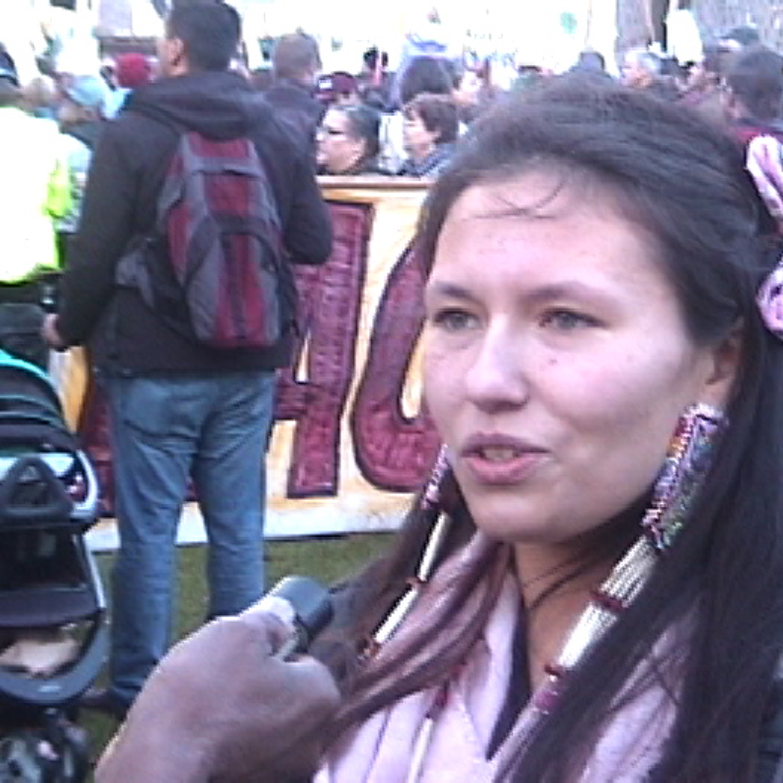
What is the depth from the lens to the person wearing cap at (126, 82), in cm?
947.7
